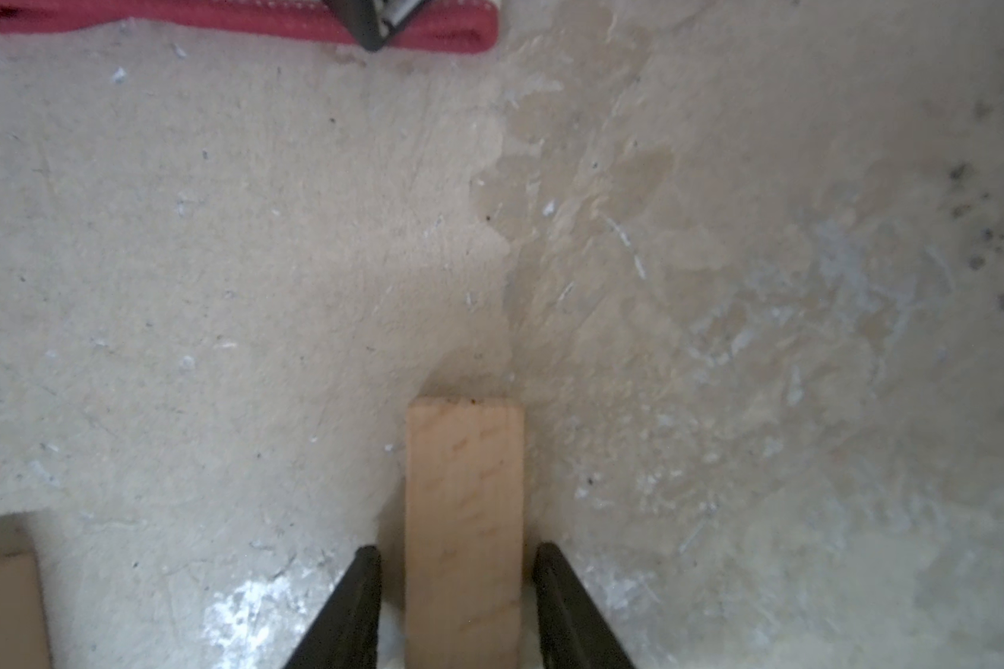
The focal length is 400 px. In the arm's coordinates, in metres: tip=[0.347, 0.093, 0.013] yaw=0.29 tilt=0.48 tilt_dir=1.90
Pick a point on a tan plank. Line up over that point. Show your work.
Tan plank: at (463, 434)
Going straight down, the gripper lands at: (451, 571)
Gap right in the image ~ 0.002 m
Gap up in the image ~ 0.033 m
Image right, in the arm's axes = (cos(yaw), sin(yaw)) = (cos(0.29), sin(0.29)) = (0.958, 0.286)
Image up, in the arm's axes = (-sin(yaw), cos(yaw)) = (-0.286, 0.958)
Move = gap right * image right + gap up * image up = 0.002 * (0.958, 0.286) + 0.033 * (-0.286, 0.958) = (-0.008, 0.032) m
Target = tip + move = (0.347, 0.093) + (-0.008, 0.032) = (0.339, 0.125) m
Distance to move = sqrt((-0.008)**2 + 0.032**2) = 0.033 m
Already lined up (within 0.02 m)? 0.033 >= 0.02, so no
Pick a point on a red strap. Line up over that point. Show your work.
Red strap: at (455, 24)
Going straight down, the gripper lands at: (451, 571)
Gap right in the image ~ 0.000 m
Gap up in the image ~ 0.116 m
Image right, in the arm's axes = (cos(yaw), sin(yaw)) = (cos(0.29), sin(0.29)) = (0.958, 0.286)
Image up, in the arm's axes = (-sin(yaw), cos(yaw)) = (-0.286, 0.958)
Move = gap right * image right + gap up * image up = 0.000 * (0.958, 0.286) + 0.116 * (-0.286, 0.958) = (-0.033, 0.111) m
Target = tip + move = (0.347, 0.093) + (-0.033, 0.111) = (0.314, 0.204) m
Distance to move = sqrt((-0.033)**2 + 0.111**2) = 0.116 m
Already lined up (within 0.02 m)? 0.116 >= 0.02, so no
